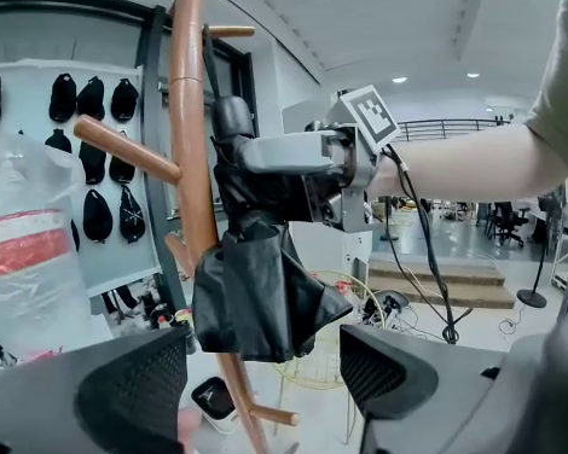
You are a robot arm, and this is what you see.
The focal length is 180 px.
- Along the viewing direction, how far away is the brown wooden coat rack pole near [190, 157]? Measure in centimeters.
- 13 centimeters.
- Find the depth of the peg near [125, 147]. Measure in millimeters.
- 101 millimeters.
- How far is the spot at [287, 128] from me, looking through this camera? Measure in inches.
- 53 inches.
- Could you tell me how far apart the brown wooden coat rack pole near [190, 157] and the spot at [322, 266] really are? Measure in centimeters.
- 141 centimeters.
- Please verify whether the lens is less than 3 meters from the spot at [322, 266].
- Yes.
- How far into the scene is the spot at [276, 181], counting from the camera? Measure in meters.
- 0.17 meters.
